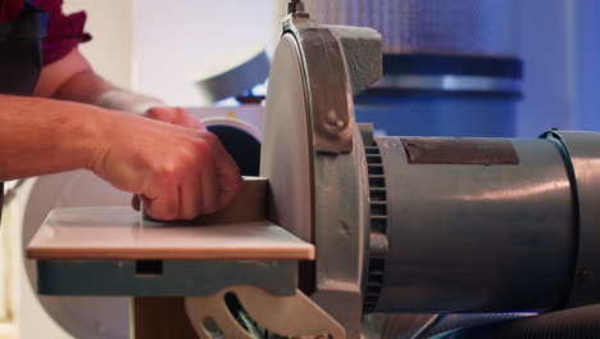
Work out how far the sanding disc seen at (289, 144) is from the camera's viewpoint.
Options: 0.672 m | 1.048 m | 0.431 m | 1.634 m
1.048 m
